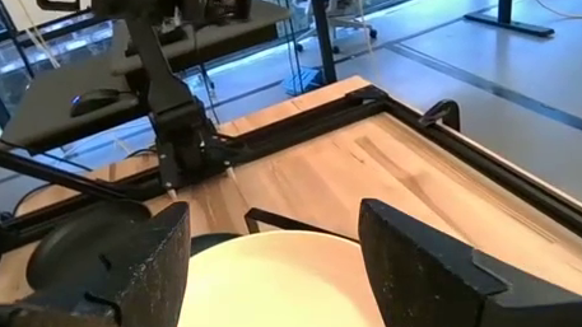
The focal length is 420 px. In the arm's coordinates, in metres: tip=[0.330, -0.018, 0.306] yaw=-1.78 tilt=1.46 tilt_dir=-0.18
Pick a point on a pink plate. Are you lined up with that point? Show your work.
Pink plate: at (293, 298)
Where the gripper would land if it went straight down: below the picture
Error right in the picture ≈ -0.013 m
Error up in the picture ≈ 0.107 m
Picture right, in the arm's axes = (cos(yaw), sin(yaw)) = (cos(-1.78), sin(-1.78)) = (-0.208, -0.978)
Picture up, in the arm's axes = (-sin(yaw), cos(yaw)) = (0.978, -0.208)
Move = error right × picture right + error up × picture up = -0.013 × (-0.208, -0.978) + 0.107 × (0.978, -0.208) = (0.107, -0.010) m
Goal = tip + move = (0.330, -0.018) + (0.107, -0.010) = (0.437, -0.028) m
Length of the move = √(0.107² + (-0.010)²) = 0.107 m
Lined up (within 0.02 m)? 0.107 ≥ 0.02, so no
